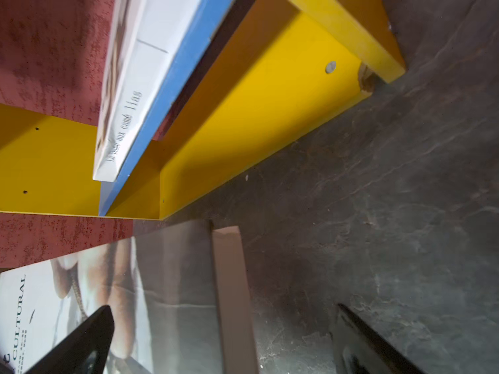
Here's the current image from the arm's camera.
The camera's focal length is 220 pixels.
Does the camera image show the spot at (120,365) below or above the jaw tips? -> Below.
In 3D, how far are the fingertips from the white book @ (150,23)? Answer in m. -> 0.139 metres.
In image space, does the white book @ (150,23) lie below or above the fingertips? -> Above.
